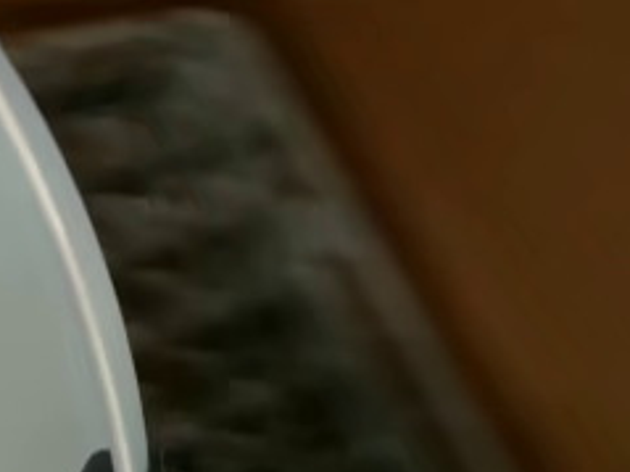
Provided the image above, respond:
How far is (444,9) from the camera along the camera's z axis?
1.900 feet

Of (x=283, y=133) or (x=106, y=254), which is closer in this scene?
(x=106, y=254)

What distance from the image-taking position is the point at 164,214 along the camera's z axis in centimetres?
52.7

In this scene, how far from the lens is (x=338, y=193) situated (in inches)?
22.34

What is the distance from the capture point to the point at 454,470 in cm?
54.2

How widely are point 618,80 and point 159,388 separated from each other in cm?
30.7

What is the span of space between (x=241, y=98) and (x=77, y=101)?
11.0 centimetres

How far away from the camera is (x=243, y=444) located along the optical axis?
495mm

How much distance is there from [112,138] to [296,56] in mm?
190

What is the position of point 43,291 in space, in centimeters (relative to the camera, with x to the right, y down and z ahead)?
(-3.4, 0.7, 10.5)

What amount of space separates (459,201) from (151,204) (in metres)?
0.206

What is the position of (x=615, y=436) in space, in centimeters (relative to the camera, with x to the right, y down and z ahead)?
(16.7, 11.3, 54.3)

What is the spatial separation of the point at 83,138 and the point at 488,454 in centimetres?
31.2

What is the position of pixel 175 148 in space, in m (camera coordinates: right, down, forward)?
(-0.091, -0.057, 0.550)

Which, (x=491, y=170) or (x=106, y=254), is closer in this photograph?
(x=106, y=254)

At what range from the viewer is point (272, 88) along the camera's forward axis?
566 millimetres

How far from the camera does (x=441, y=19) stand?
583mm

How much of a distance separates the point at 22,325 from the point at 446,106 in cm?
50.8

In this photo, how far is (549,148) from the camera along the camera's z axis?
21.45 inches

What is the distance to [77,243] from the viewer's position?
87 millimetres
